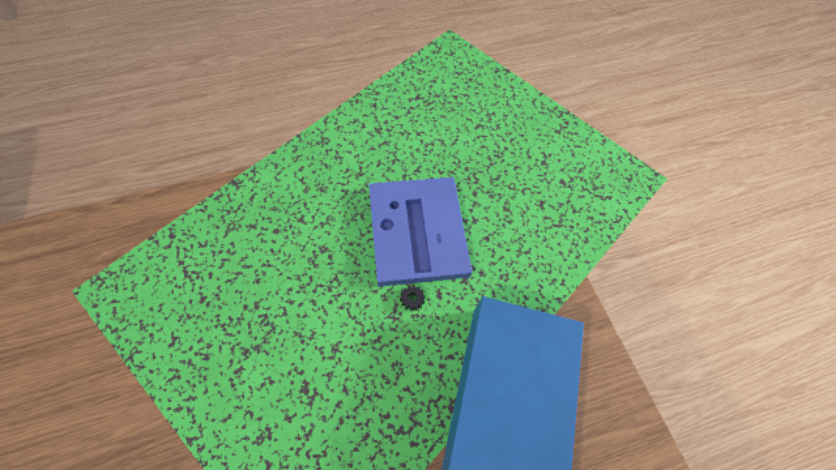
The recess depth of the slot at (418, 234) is 1.3 cm.
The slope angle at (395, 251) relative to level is 0 degrees.
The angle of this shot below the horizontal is 64 degrees.
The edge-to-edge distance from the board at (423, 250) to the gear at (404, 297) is 0.5 cm.
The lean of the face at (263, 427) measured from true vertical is 90 degrees.
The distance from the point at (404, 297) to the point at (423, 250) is 6.9 cm.
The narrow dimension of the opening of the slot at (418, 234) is 2.1 cm.
